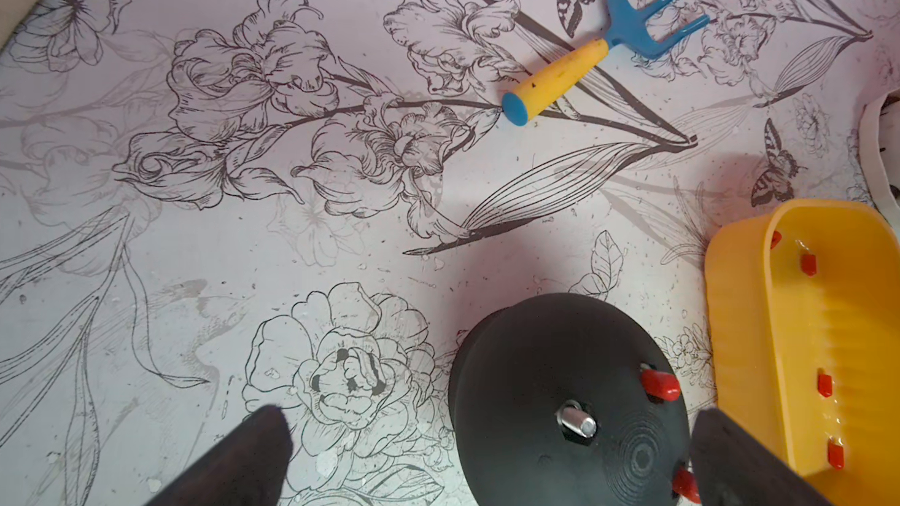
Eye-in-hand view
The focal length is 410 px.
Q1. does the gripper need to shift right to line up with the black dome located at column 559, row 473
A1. Yes.

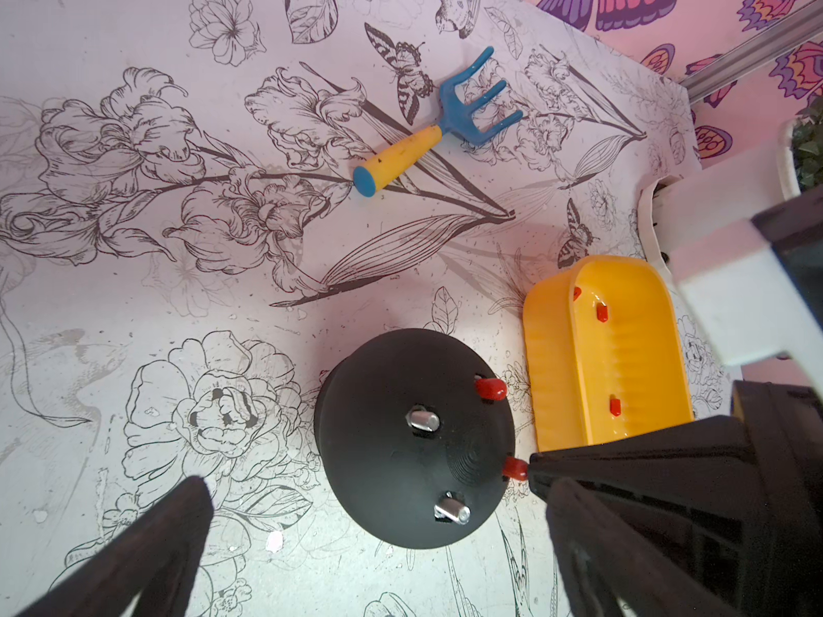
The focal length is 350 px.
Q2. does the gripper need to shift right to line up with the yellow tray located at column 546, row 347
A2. Yes.

